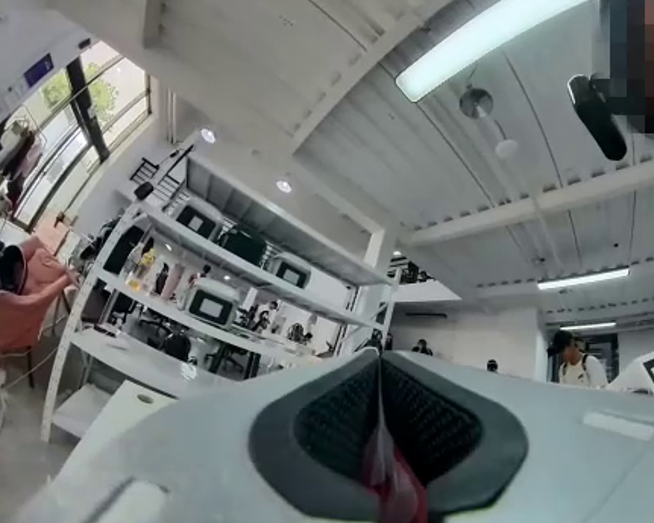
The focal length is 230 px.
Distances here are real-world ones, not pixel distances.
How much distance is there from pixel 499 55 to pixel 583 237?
2.485m

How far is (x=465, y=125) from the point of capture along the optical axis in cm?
144.3

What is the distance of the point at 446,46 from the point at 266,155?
196.6cm

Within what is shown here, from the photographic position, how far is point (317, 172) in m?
2.436

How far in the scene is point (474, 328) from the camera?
15.356 feet

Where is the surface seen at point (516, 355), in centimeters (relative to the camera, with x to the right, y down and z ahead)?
(384.9, 212.1, 364.7)

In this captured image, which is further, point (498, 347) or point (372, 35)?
point (498, 347)

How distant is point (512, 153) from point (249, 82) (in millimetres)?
2397

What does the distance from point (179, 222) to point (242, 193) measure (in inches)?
17.59

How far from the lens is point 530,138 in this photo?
1.251 metres

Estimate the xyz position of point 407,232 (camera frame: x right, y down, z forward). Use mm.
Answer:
(1126, -404, 3074)

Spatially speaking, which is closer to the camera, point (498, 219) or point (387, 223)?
point (498, 219)

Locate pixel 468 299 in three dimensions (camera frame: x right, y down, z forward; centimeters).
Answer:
(272.2, 80.4, 393.4)

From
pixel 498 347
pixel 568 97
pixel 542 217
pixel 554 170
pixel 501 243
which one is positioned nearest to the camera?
pixel 568 97

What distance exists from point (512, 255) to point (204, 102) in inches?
168.25

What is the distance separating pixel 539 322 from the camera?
3.648 metres

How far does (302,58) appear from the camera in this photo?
1481 millimetres

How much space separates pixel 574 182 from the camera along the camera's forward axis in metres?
1.308

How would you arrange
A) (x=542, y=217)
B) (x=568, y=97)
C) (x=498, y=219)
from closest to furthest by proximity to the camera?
(x=568, y=97)
(x=542, y=217)
(x=498, y=219)

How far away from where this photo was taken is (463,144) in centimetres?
160.6

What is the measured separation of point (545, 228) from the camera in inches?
64.58

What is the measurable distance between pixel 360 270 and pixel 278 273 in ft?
2.459
